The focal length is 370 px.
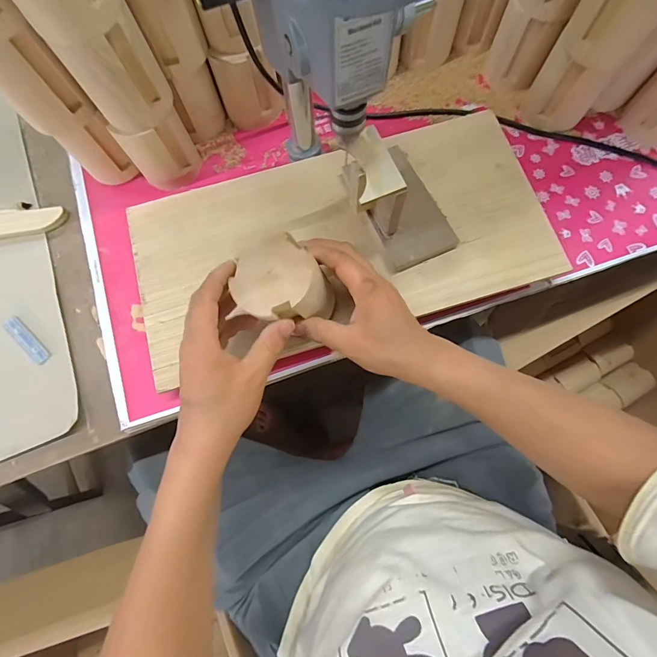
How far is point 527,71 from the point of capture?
0.48m

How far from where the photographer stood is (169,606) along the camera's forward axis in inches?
10.84

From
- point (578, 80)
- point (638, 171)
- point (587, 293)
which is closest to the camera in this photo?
point (578, 80)

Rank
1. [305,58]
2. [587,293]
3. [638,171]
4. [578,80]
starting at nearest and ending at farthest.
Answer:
[305,58] → [578,80] → [638,171] → [587,293]

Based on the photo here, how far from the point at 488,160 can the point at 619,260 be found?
20.4 cm

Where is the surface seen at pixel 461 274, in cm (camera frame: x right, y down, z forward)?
(15.7, -6.3, 43.1)

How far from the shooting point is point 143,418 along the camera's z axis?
433 millimetres

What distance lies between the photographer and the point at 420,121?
512 millimetres

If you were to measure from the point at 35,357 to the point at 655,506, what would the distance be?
646 millimetres

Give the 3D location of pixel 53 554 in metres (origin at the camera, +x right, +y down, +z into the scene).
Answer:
(-0.795, 0.654, 1.062)

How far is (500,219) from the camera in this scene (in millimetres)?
435

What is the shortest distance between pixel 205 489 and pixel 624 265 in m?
0.58

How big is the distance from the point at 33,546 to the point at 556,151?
155.9 centimetres

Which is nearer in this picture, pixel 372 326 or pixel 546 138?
pixel 372 326

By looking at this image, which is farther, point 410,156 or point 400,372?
point 410,156

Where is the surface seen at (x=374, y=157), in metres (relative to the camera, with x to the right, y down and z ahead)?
(0.045, -0.166, 0.355)

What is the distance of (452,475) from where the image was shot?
1.565ft

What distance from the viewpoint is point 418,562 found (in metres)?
0.32

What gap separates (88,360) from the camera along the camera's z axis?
45.8cm

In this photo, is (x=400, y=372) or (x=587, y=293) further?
(x=587, y=293)

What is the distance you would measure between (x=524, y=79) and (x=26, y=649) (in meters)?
1.11

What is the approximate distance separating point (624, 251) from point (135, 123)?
0.60 m

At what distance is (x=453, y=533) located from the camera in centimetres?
34.7
